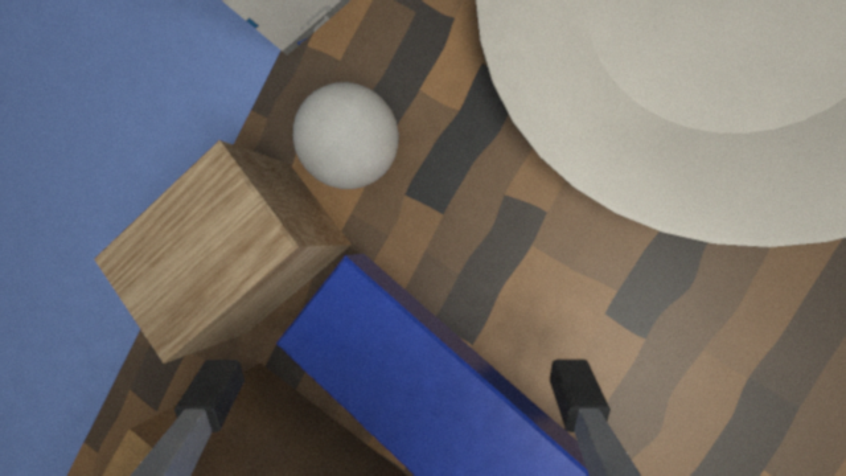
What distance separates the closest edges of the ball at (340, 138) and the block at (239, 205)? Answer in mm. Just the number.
10
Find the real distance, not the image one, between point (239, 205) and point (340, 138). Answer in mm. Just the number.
40
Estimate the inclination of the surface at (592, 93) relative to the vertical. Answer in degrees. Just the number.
67
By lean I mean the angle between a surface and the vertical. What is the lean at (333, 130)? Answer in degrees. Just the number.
80
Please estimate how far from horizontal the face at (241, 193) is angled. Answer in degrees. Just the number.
0
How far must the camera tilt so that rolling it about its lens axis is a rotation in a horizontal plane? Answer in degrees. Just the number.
11
